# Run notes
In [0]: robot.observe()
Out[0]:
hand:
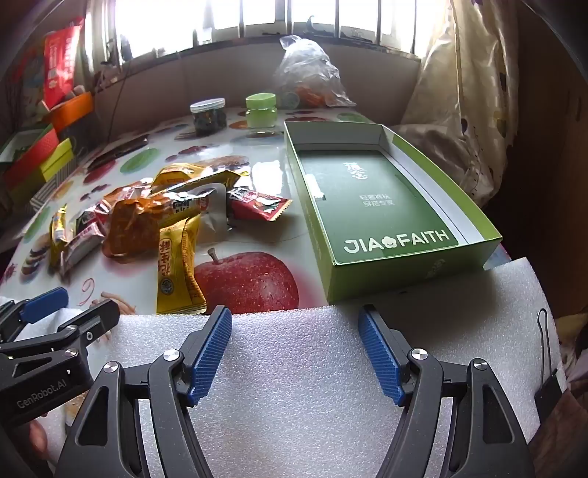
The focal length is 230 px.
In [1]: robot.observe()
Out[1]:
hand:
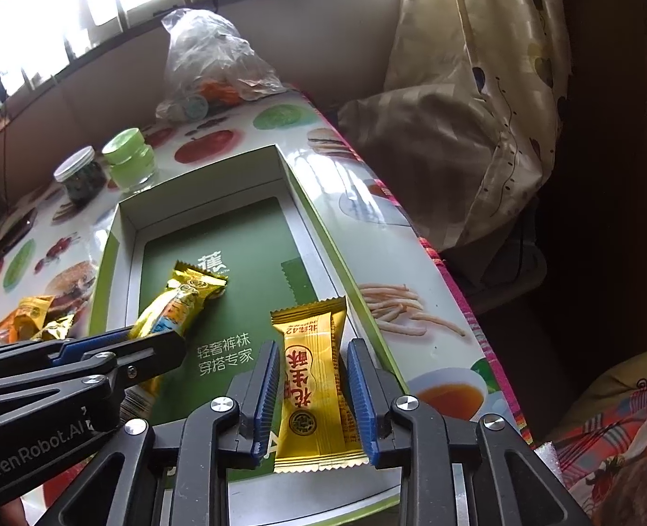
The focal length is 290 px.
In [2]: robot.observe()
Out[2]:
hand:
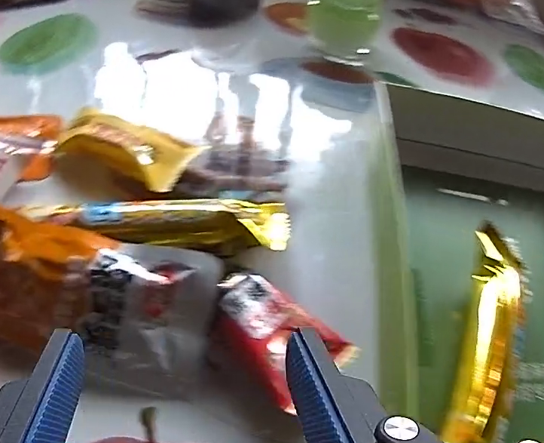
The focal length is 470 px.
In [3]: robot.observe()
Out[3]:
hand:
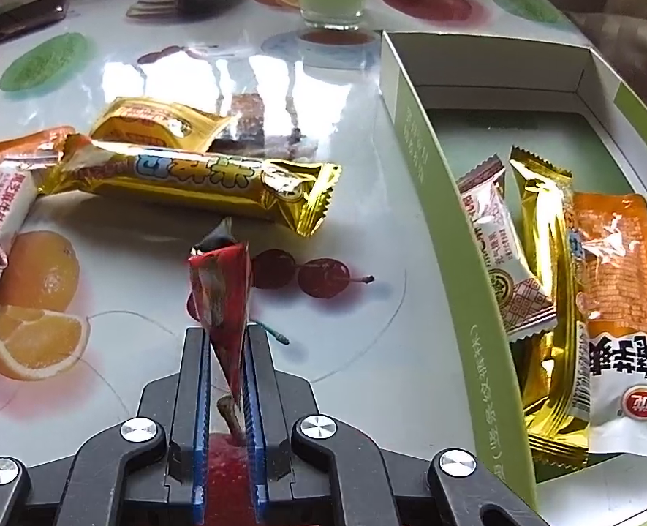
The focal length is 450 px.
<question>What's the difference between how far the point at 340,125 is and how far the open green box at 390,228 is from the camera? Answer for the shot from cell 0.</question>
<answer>4.1 inches behind.</answer>
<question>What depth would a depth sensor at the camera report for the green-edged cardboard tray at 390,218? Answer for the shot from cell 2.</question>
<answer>Roughly 7.5 inches from the viewpoint.</answer>
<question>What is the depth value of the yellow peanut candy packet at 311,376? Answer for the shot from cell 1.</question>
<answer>It's 4.5 inches away.</answer>
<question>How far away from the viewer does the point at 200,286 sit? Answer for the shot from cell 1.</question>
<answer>Depth: 6.5 inches.</answer>
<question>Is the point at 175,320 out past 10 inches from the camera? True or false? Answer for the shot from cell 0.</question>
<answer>false</answer>
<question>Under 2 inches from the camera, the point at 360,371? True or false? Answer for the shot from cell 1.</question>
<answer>false</answer>
